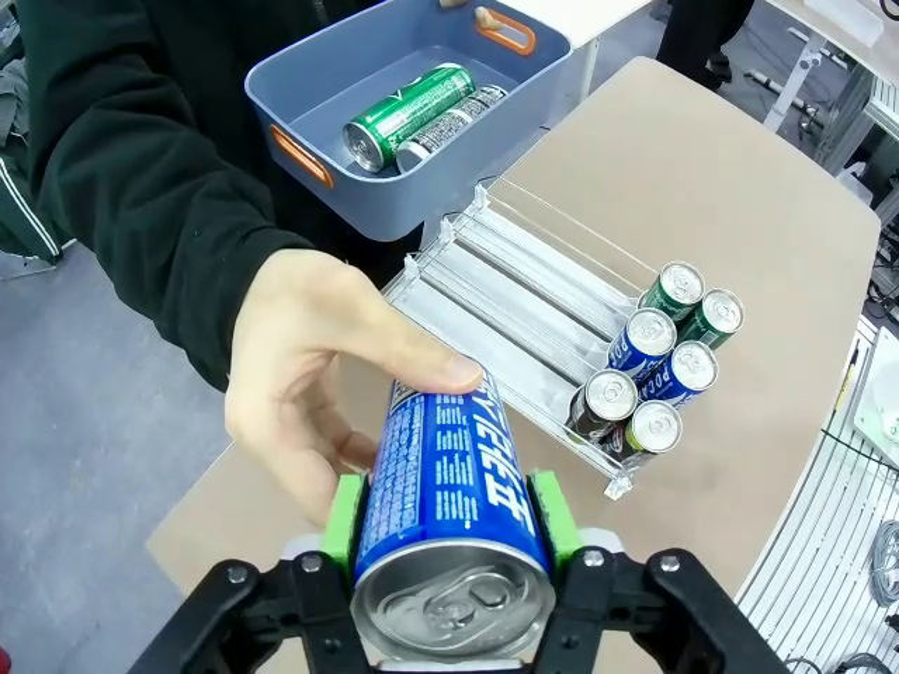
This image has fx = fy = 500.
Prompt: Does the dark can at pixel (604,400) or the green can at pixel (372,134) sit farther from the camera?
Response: the dark can

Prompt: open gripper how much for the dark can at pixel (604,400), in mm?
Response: 49 mm

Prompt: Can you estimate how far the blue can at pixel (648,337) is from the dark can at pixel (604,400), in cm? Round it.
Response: 8 cm

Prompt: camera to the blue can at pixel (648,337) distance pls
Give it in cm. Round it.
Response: 47 cm

